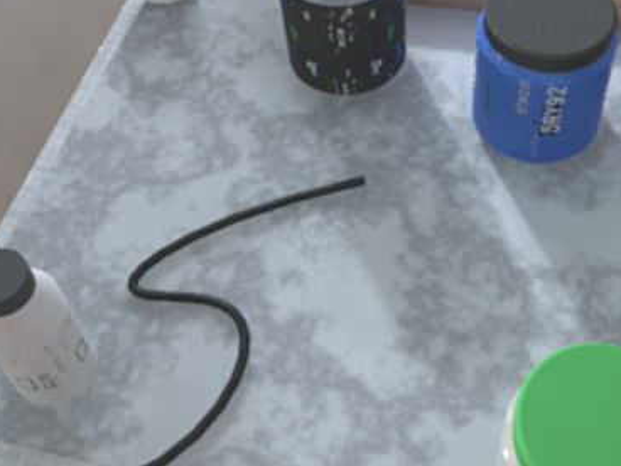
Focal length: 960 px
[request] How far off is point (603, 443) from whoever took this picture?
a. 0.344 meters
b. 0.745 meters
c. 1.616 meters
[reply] a.
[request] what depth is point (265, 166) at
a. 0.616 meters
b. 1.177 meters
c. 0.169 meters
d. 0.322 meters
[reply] a.
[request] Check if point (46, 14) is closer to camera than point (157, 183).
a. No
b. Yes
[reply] a.
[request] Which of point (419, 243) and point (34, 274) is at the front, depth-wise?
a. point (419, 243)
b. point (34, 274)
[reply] b.
